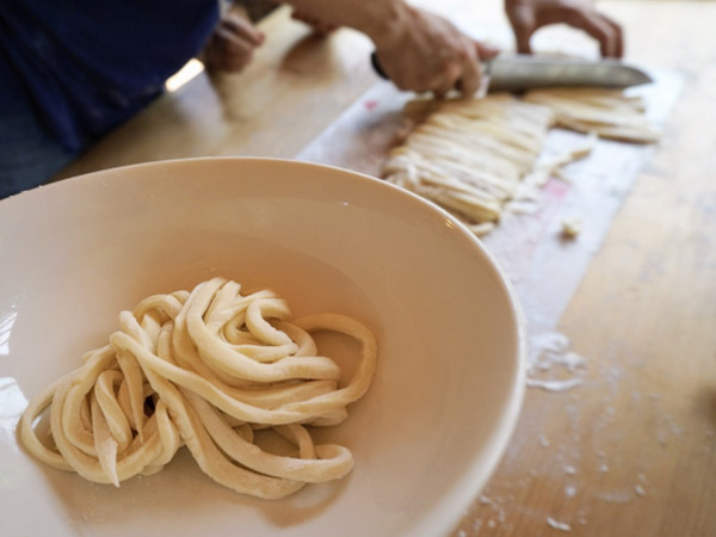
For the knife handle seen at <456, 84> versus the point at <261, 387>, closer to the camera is the point at <261, 387>.
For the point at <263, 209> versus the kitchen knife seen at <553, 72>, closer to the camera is the point at <263, 209>.
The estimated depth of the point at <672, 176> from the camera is 86.2 centimetres.
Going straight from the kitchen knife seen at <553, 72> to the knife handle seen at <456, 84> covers 9.9 centimetres.
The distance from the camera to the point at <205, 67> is 99.6 centimetres.
